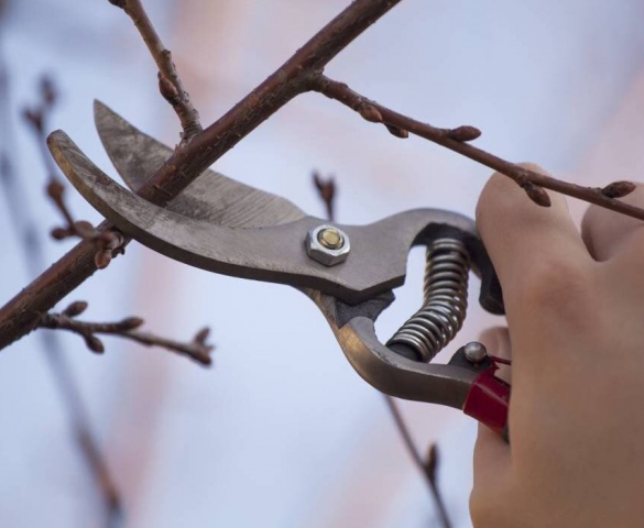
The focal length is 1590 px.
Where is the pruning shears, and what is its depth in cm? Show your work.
Pixel: (316, 265)
Opposite edges: (52, 136), (508, 387)
Apparent span = √((508 - 52)² + (387 - 136)²) = 521 px
Physical span ≈ 12.4 cm
Depth = focal length · physical span / apparent span = 1590 · 12.4 / 521 = 37.8 cm
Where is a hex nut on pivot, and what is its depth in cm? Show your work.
Pixel: (327, 245)
Opposite edges: (306, 238), (348, 252)
Apparent span = √((348 - 306)² + (252 - 238)²) = 44 px
Physical span ≈ 1.1 cm
Depth = focal length · physical span / apparent span = 1590 · 1.1 / 44 = 39.8 cm
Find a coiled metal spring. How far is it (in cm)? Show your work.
Pixel: (438, 300)
Opposite edges: (421, 358), (458, 240)
Apparent span = √((458 - 421)² + (358 - 240)²) = 124 px
Physical span ≈ 3.0 cm
Depth = focal length · physical span / apparent span = 1590 · 3.0 / 124 = 38.5 cm
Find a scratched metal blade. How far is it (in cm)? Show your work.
Pixel: (202, 191)
Opposite edges: (96, 125), (287, 222)
Apparent span = √((287 - 96)² + (222 - 125)²) = 214 px
Physical span ≈ 5.4 cm
Depth = focal length · physical span / apparent span = 1590 · 5.4 / 214 = 40.1 cm
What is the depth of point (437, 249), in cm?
39.8
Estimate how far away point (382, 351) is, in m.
0.361
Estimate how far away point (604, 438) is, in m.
0.336
